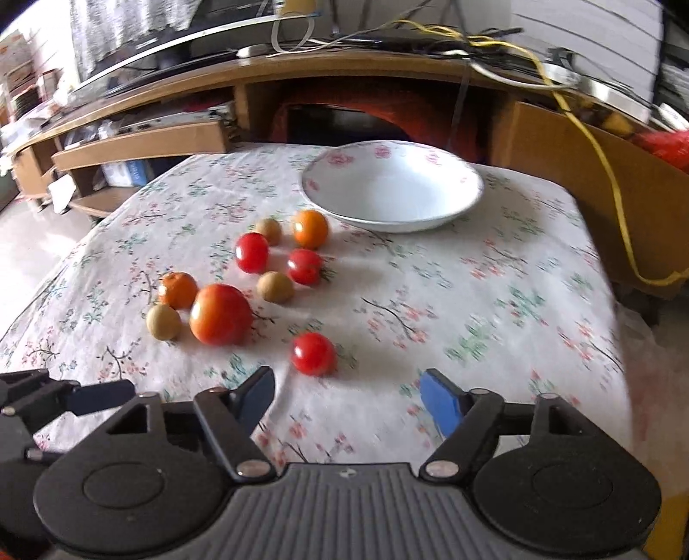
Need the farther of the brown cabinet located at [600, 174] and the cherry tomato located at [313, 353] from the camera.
The brown cabinet.
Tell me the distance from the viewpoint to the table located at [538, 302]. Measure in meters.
0.219 meters.
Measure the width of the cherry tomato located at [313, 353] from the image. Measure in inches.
1.0 inches.
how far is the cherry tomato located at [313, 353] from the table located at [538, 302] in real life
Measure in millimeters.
175 millimeters.
